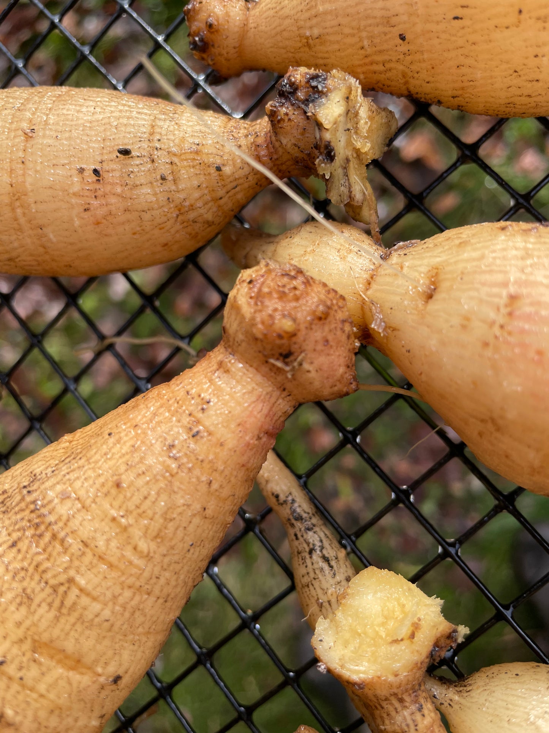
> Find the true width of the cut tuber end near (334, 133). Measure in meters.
0.020 meters wide.
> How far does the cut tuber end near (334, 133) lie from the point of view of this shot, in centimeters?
The camera is 18.2 centimeters from the cut tuber end near (334, 133).
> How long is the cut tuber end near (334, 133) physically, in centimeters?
3.6 centimeters end to end.
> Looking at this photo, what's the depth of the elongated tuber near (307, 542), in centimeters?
I'd say 19.9 centimeters.
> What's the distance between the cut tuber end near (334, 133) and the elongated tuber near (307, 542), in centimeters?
Best guess: 8.3 centimeters.
